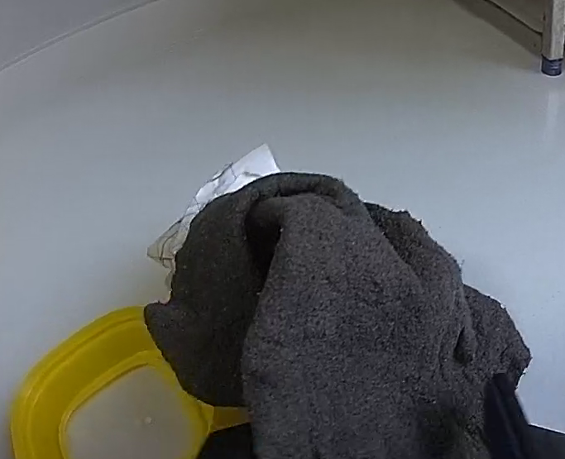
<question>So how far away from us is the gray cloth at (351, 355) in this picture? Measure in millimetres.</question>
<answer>99 millimetres</answer>
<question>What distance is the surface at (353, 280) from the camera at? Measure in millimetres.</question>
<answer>102 millimetres</answer>
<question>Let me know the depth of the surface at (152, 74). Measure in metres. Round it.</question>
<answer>0.38 metres</answer>
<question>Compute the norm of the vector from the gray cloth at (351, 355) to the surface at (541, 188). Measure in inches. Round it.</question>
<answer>5 inches</answer>
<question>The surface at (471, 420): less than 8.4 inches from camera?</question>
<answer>yes</answer>
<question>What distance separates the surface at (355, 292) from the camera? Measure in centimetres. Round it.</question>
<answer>10 centimetres</answer>
